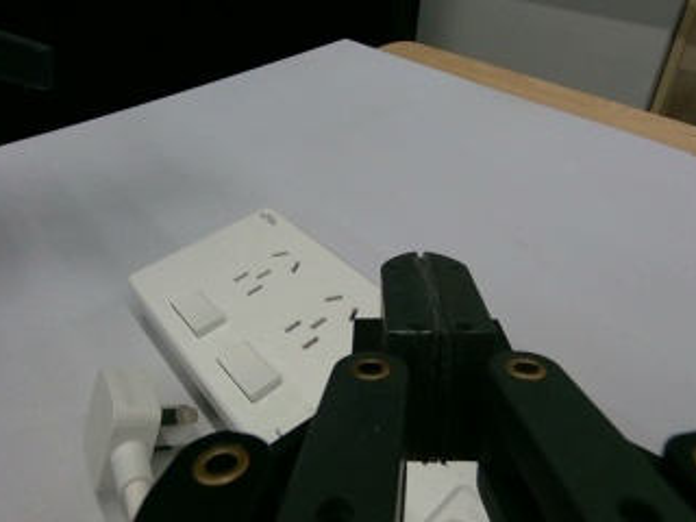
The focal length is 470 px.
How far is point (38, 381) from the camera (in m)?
0.218
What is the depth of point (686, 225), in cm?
28.4
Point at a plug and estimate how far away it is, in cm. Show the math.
Position in the image: (125, 418)
Opposite edges: (93, 483), (152, 389)
Size in pixels = sqrt((152 - 93)**2 + (483 - 389)**2) = 111 px
Real size ~ 3.8 cm
Depth = focal length * real size / size in pixels = 470 * 3.8 / 111 = 16.1 cm
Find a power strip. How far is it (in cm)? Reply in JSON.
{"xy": [253, 299], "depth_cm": 21.8}
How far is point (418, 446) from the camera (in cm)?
7.9
